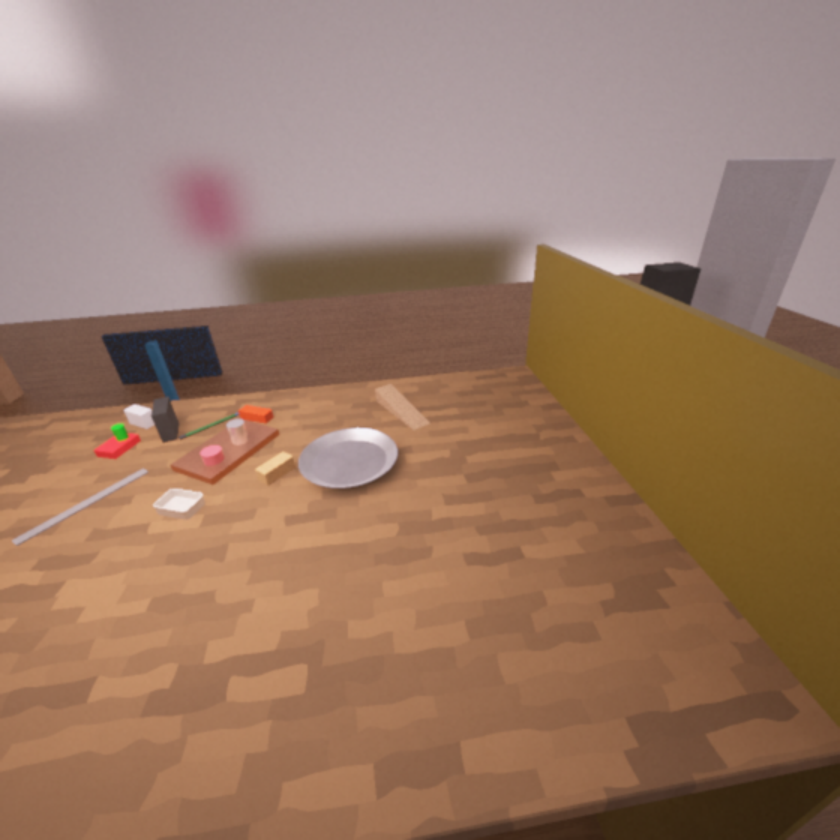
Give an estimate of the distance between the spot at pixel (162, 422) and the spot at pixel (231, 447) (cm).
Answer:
17.7
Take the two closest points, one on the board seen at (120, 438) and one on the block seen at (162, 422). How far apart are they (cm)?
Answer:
4.6
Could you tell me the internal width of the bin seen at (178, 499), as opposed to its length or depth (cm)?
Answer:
4.5
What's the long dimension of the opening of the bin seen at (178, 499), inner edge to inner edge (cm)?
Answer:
6.7
